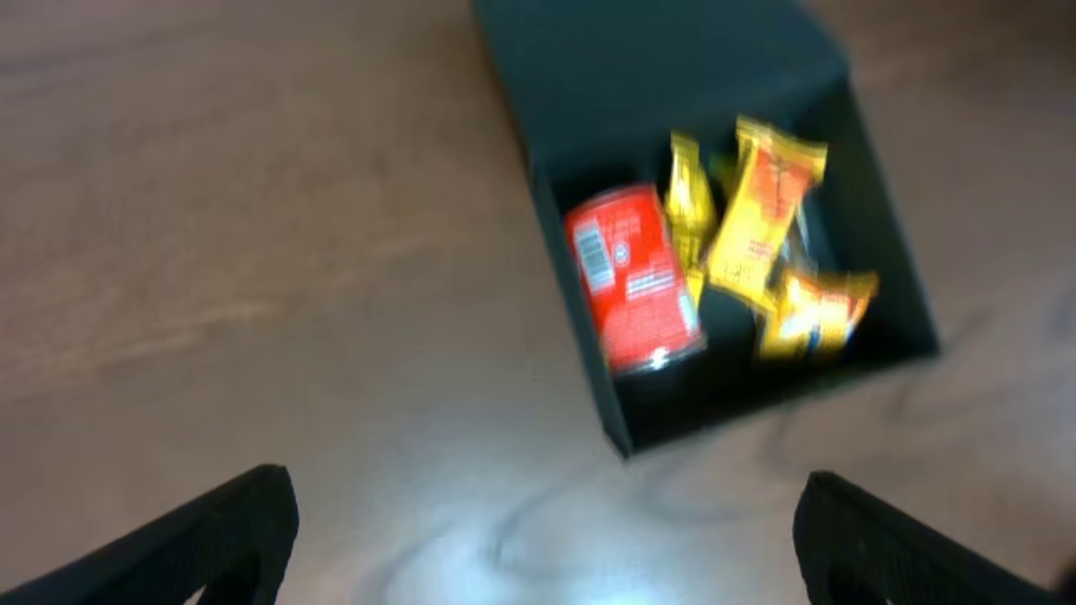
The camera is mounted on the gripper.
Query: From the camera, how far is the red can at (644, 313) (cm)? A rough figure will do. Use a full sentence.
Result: Looking through the camera, the red can at (644, 313) is about 32 centimetres away.
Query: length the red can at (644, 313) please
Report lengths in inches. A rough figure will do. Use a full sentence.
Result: The longest visible dimension of the red can at (644, 313) is 4 inches.
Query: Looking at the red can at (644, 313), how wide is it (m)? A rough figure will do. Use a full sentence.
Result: Width-wise, the red can at (644, 313) comes in at 0.06 metres.
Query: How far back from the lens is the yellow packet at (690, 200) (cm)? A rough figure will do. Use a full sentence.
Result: From where the picture was taken, the yellow packet at (690, 200) is about 36 centimetres away.
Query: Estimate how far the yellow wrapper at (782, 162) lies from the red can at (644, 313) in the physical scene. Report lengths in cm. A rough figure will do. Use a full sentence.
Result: The distance of the red can at (644, 313) from the yellow wrapper at (782, 162) is about 14 centimetres.
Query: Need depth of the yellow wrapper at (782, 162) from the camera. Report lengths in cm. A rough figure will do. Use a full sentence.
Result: In this image, the depth of the yellow wrapper at (782, 162) is roughly 34 centimetres.
